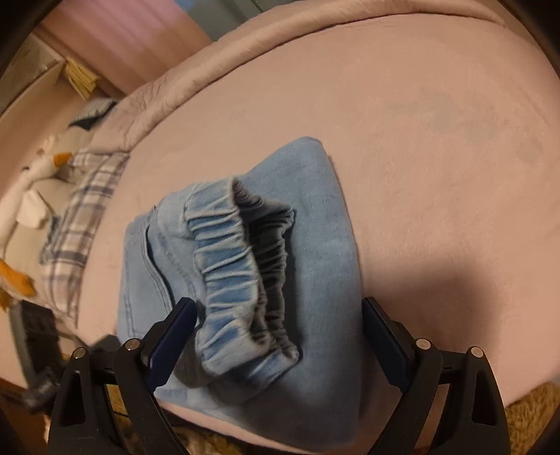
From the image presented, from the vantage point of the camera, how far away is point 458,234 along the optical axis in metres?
0.083

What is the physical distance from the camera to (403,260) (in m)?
0.095

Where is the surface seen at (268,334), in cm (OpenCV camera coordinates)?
(-0.5, 4.0, 8.7)

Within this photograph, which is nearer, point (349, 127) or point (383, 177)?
point (383, 177)

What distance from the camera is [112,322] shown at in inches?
9.18

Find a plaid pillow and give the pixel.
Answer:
(81, 224)

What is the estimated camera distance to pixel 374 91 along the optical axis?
153mm

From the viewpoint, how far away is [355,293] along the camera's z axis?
96 millimetres

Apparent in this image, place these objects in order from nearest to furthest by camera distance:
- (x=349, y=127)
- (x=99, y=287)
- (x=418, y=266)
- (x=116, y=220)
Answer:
(x=418, y=266)
(x=349, y=127)
(x=99, y=287)
(x=116, y=220)

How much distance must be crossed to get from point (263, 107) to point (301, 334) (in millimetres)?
252

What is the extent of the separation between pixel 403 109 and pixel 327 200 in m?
0.109

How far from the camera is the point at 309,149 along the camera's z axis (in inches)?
4.82

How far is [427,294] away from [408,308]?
11mm

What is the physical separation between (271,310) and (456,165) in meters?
0.137

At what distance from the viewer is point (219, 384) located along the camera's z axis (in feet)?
0.307

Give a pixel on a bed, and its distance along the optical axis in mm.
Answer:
(438, 147), 104 mm

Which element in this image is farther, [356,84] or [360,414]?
[356,84]

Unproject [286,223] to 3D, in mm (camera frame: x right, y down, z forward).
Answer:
(3, -10, 117)

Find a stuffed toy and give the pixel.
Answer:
[39, 175]

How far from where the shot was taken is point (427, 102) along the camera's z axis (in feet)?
0.393
